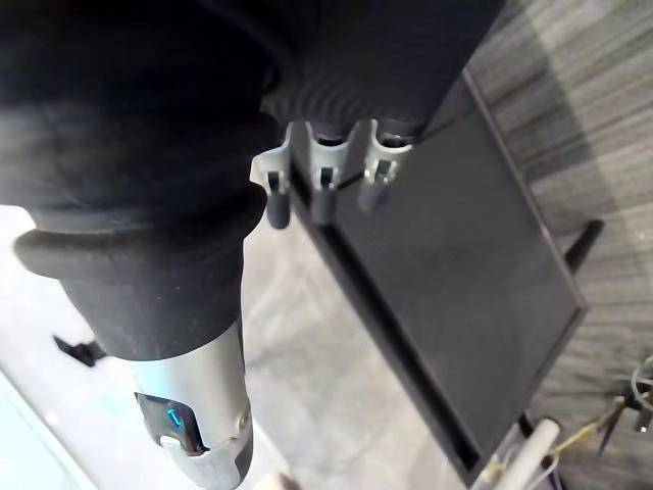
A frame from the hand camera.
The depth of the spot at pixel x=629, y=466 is 87 cm.
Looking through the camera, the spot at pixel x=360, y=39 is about 6 cm away.
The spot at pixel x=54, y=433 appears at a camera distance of 58 cm.
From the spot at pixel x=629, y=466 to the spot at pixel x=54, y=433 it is 148 cm.
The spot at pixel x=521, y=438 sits 101 cm from the camera.
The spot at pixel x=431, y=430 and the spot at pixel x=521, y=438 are 94 cm apart.
